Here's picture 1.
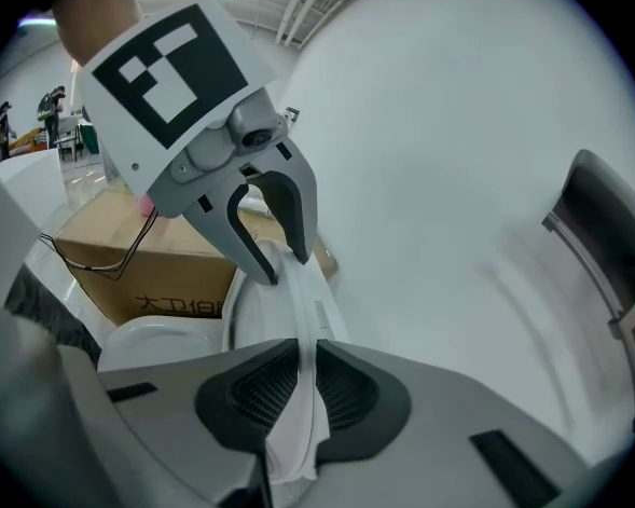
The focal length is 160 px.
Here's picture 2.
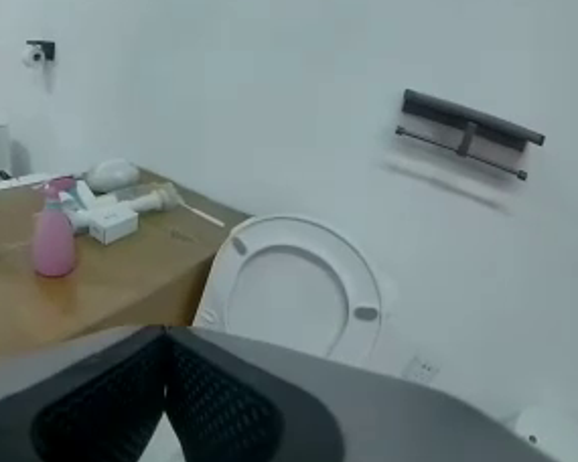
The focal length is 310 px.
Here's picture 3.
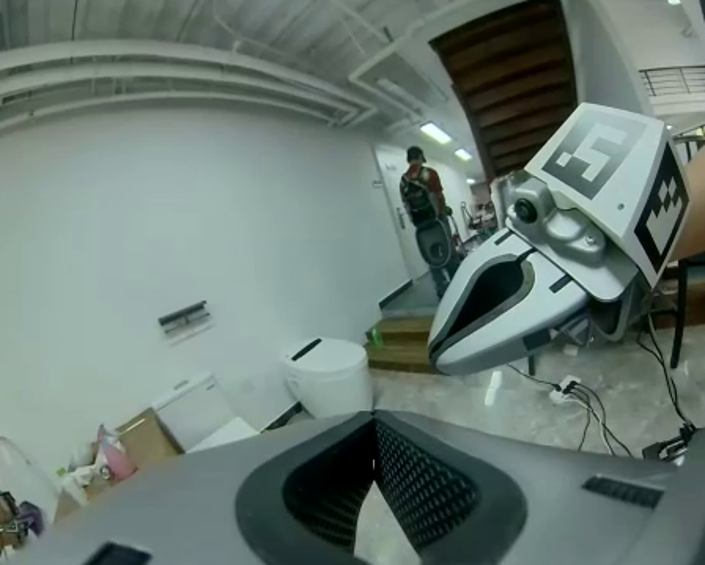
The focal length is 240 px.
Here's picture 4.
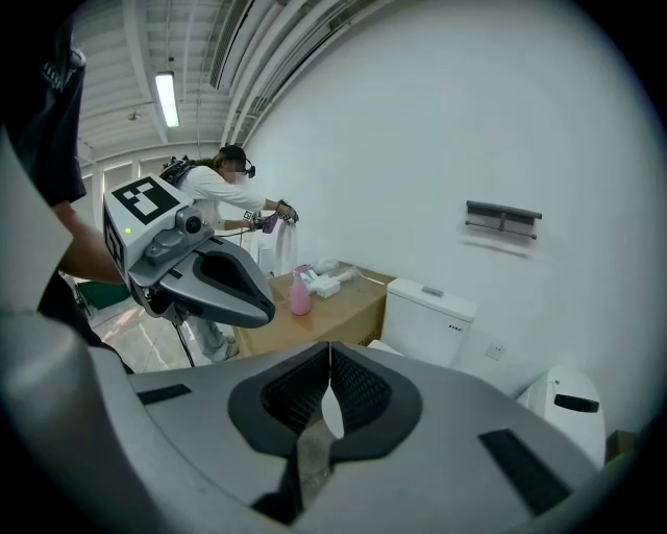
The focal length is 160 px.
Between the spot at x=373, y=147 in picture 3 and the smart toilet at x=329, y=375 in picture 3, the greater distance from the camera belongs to the spot at x=373, y=147 in picture 3.
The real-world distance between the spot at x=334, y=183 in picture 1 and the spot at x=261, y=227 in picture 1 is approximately 0.298 metres.
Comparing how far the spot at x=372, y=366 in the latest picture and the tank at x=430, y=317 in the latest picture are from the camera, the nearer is the spot at x=372, y=366 in the latest picture.
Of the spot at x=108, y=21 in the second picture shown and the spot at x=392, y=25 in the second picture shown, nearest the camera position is the spot at x=392, y=25 in the second picture shown.
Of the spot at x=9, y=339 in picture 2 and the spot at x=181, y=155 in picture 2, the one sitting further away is the spot at x=181, y=155 in picture 2.
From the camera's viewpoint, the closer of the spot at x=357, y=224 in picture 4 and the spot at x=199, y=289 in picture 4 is the spot at x=199, y=289 in picture 4.
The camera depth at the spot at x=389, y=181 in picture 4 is 0.780 metres.
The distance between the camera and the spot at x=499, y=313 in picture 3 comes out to 0.126 metres.
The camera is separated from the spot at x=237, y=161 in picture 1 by 0.094 metres.
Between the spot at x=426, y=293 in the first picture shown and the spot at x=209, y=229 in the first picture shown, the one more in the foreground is the spot at x=209, y=229 in the first picture shown.
